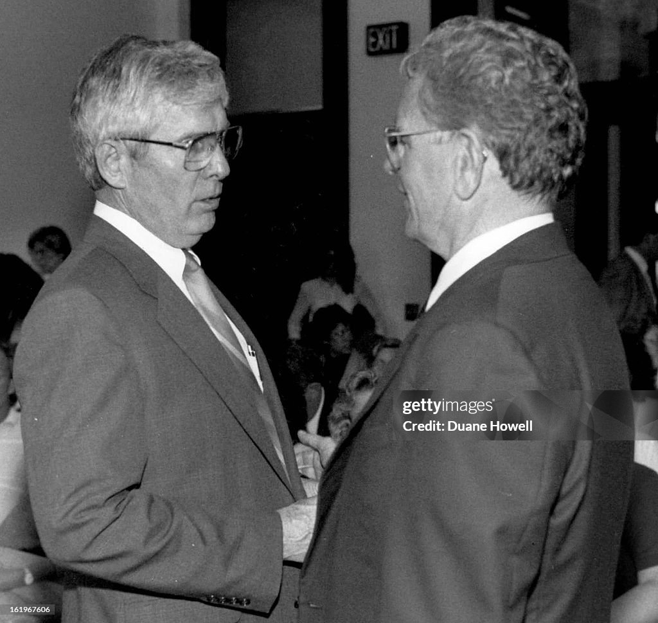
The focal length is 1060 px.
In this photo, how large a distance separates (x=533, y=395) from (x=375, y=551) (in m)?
0.32

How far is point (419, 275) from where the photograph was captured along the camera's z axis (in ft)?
22.0

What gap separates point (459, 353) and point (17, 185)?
19.8ft

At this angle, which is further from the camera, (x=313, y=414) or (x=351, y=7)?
(x=351, y=7)

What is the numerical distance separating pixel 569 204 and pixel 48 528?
5.49 m

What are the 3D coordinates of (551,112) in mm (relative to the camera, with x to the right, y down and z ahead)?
(303, -271, 1446)

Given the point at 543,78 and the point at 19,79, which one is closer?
the point at 543,78

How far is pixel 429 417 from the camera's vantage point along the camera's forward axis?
1.26 meters

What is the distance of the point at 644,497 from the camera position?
7.64 feet

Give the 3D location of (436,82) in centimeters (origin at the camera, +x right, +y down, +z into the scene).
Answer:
(15, -32, 148)

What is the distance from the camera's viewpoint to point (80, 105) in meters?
1.86

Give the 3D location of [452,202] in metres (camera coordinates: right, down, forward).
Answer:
(0.17, -0.15, 1.47)

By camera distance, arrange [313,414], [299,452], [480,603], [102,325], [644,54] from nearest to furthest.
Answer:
[480,603], [102,325], [299,452], [313,414], [644,54]

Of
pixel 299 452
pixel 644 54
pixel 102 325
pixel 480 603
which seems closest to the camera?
pixel 480 603

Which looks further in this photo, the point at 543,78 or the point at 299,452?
the point at 299,452

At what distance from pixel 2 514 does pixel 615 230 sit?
4.71m

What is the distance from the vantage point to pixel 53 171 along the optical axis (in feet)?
23.3

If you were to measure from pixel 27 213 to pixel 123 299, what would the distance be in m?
5.47

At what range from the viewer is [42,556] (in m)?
2.89

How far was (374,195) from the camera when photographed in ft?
22.5

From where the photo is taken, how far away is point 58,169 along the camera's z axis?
714 centimetres

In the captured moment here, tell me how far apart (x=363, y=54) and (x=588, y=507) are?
19.3 ft

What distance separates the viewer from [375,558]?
1.41 meters
